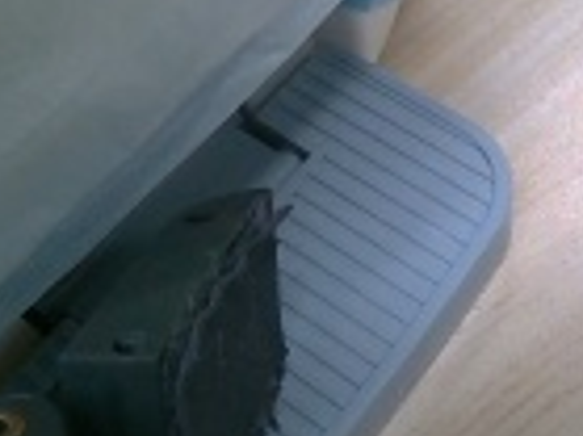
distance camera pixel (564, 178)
12.3 cm
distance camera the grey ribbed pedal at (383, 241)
11.3 cm
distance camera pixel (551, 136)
12.7 cm
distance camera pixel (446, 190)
11.4 cm
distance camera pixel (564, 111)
12.9 cm
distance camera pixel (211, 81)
9.5 cm
